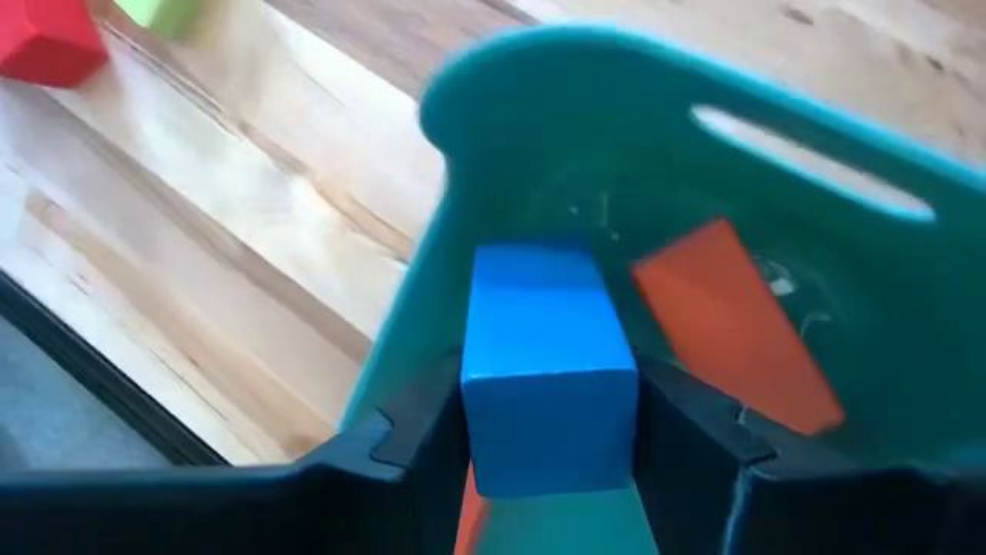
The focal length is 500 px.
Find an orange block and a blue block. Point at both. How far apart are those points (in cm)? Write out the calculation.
Orange block: pixel (737, 346), depth: about 12.8 cm
Blue block: pixel (549, 367), depth: about 8.3 cm
Offset across the image: about 5.2 cm
Depth offset = 12.8 - 8.3 = 4.5 cm
Total distance = sqrt(offset across the image^2 + depth offset^2) = sqrt(5.2^2 + 4.5^2) = 6.9 cm
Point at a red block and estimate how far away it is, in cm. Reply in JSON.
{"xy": [53, 51], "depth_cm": 20.0}
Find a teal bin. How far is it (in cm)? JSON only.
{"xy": [590, 159], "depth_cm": 15.2}
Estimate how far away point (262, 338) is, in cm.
21.6
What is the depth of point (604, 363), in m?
0.08
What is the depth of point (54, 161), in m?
0.23
